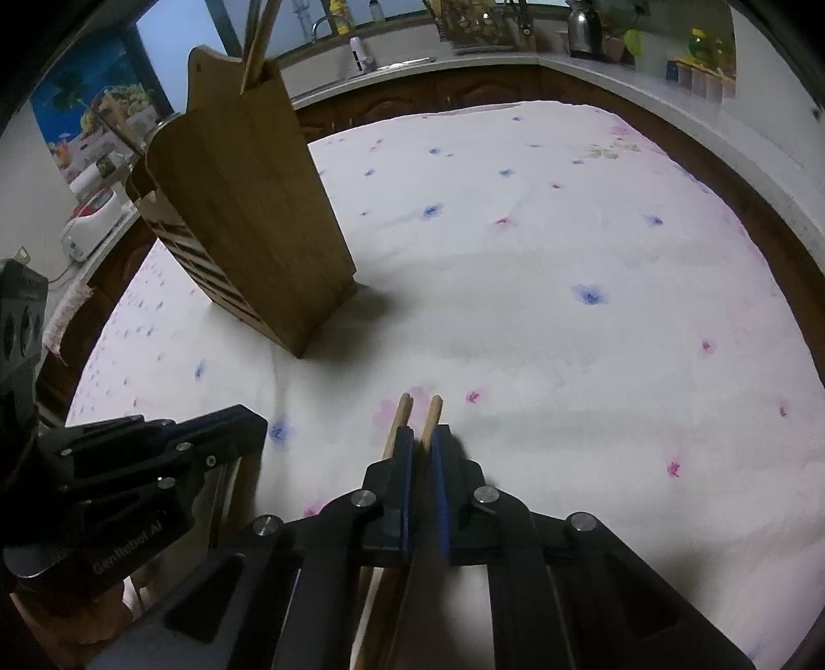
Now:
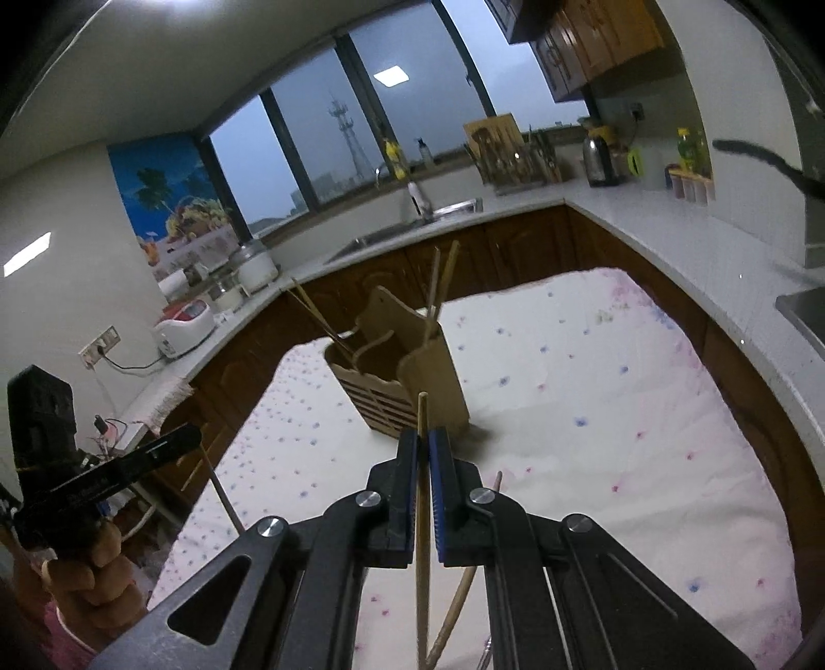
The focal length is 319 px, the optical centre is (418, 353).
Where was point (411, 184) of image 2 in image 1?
[354, 39]
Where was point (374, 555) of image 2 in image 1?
on the gripper
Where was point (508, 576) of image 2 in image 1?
on the gripper
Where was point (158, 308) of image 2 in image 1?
[69, 211]
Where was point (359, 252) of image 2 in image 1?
hidden
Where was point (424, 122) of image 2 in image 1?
out of view
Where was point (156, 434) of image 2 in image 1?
[55, 354]
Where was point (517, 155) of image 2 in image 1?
[486, 15]
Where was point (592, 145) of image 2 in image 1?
[581, 17]
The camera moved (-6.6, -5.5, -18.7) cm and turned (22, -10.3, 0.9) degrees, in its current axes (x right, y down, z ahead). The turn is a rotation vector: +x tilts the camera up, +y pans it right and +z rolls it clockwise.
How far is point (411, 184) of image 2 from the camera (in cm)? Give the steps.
In image 1: (354, 39)
Lens distortion: too large to triangulate
Depth by eye ≈ 152.4 cm
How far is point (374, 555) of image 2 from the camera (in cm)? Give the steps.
In image 1: it moves with the camera, so can't triangulate
Depth by eye ≈ 6.1 cm
